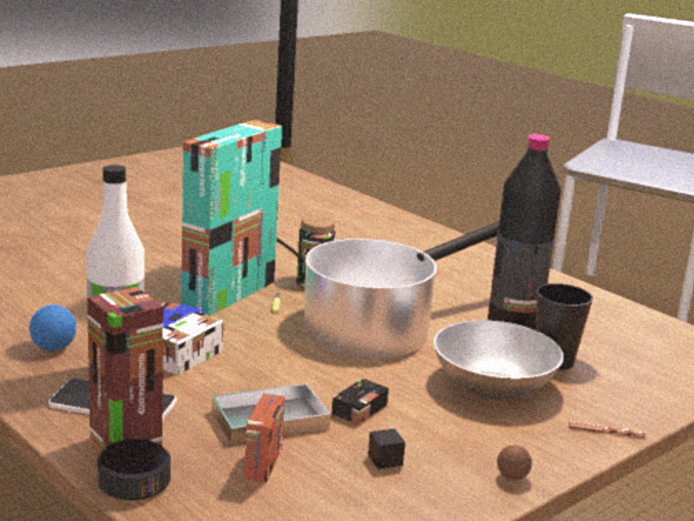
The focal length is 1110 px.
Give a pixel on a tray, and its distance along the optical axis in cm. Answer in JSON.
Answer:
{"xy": [298, 411], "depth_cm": 147.6}

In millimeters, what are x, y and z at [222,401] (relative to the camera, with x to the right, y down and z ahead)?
(-165, 187, 1464)

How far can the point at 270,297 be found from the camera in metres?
1.828

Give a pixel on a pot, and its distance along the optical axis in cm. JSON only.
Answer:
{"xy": [375, 309], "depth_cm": 161.2}

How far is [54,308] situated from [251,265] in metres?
0.356

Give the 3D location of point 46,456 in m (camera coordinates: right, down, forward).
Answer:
(-0.364, 0.238, 1.337)

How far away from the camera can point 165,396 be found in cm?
147.9

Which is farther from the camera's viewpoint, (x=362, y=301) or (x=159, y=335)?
(x=362, y=301)

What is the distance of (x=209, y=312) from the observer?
1740mm

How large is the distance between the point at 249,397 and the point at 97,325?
0.862 ft

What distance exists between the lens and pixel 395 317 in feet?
5.332

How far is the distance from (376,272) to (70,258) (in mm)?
545

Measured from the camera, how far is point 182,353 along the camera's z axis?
1.548 metres

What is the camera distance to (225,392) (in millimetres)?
1517

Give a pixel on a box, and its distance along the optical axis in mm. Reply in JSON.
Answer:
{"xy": [125, 367], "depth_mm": 1298}

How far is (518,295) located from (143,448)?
0.682 meters

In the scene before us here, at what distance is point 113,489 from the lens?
125.9 cm

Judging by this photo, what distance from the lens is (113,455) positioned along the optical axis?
1.286 m

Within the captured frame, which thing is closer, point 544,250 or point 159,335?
point 159,335
